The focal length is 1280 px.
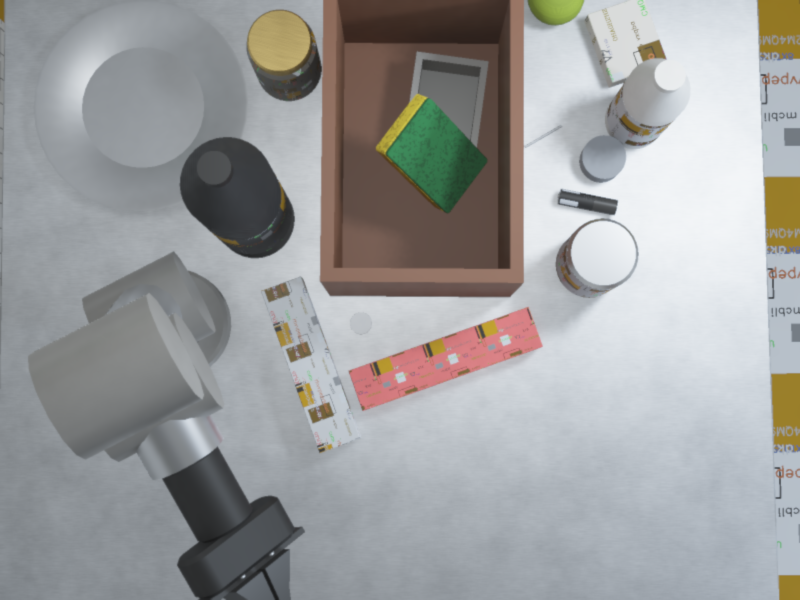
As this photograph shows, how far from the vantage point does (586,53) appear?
4.735ft

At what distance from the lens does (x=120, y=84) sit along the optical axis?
1.439 m

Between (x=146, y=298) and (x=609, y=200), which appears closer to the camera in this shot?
(x=146, y=298)

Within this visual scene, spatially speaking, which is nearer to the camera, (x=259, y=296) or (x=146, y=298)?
(x=146, y=298)

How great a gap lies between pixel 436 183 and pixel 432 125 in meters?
0.064

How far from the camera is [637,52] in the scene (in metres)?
1.416

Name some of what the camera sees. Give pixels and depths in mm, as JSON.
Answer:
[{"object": "box", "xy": [623, 39], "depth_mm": 1417}, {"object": "bottle", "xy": [648, 102], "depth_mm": 1278}]

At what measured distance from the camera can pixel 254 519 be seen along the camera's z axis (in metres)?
1.095

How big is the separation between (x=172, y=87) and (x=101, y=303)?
12.74 inches

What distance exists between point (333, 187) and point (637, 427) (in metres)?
0.438

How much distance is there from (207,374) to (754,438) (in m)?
0.646

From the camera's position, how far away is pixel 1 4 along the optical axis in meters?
2.264

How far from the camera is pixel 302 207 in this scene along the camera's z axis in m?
1.430

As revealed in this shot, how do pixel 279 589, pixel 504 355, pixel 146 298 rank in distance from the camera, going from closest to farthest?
pixel 146 298 < pixel 279 589 < pixel 504 355

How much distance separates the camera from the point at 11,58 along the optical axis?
4.744ft

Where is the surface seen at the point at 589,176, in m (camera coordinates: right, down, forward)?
(0.210, -0.137, 1.419)

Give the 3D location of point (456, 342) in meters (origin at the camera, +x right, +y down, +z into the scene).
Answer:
(0.061, 0.046, 1.378)

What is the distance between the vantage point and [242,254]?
1.401m
